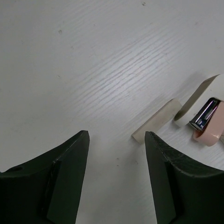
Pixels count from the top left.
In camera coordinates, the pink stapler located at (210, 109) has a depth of 0.163 m.
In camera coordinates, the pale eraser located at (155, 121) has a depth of 0.166 m.
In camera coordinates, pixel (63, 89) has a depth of 0.190 m.
